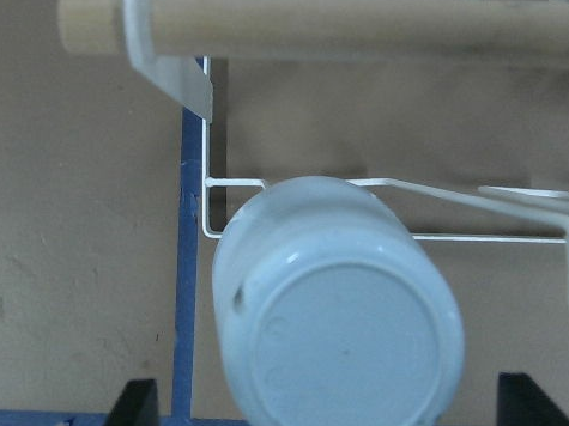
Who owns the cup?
I can't tell who owns it from the photo.

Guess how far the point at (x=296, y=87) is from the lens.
10.9 inches

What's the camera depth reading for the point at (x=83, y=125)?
10.9 inches

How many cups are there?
Just one

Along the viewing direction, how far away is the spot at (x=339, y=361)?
5.0 inches

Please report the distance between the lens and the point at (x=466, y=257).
11.3 inches

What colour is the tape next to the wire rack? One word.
Blue

